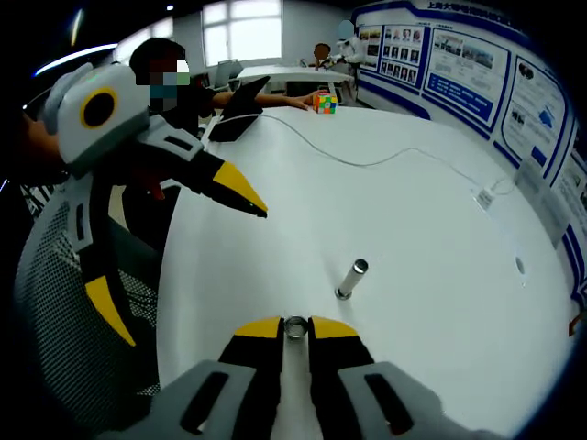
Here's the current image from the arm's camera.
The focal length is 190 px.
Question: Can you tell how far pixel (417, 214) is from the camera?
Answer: Approximately 9.8 in.

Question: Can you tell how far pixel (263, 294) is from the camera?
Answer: Approximately 6.9 in.

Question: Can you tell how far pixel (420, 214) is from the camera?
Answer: Approximately 9.8 in.

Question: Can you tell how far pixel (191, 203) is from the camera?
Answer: Approximately 9.9 in.

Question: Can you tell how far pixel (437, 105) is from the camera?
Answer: Approximately 62.2 in.

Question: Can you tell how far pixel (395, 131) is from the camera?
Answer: Approximately 18.0 in.

